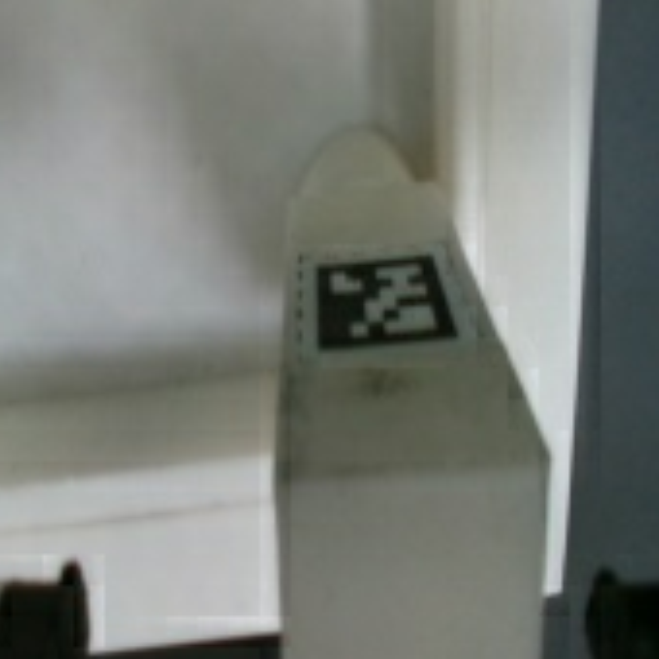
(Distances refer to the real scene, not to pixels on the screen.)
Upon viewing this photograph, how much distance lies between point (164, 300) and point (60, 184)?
30mm

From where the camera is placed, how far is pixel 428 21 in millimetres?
145

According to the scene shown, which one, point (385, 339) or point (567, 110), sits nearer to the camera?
point (385, 339)

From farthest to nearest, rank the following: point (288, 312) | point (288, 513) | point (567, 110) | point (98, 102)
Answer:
point (98, 102)
point (567, 110)
point (288, 312)
point (288, 513)

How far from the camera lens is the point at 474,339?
8.8 cm

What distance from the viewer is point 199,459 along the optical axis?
0.144m

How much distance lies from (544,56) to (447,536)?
0.072 metres

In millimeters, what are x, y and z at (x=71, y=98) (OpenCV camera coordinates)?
(-63, -31, 145)

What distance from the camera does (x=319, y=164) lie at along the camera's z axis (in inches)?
5.86

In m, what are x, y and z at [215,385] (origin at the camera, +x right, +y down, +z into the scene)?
(-0.030, 0.008, 0.160)

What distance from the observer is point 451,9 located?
0.401 feet

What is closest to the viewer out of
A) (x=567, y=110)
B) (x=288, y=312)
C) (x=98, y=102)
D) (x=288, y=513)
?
(x=288, y=513)

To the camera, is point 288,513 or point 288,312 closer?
point 288,513

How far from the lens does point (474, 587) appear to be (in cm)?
7.4

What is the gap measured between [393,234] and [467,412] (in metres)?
0.040

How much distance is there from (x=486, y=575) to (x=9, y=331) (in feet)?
0.438

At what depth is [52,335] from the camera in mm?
158

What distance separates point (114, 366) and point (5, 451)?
0.028m

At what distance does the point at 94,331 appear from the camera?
0.158 metres

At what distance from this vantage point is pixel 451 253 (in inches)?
4.21

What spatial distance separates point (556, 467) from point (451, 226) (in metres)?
0.049

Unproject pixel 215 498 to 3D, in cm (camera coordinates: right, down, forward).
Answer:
(-2.7, 2.2, 14.3)
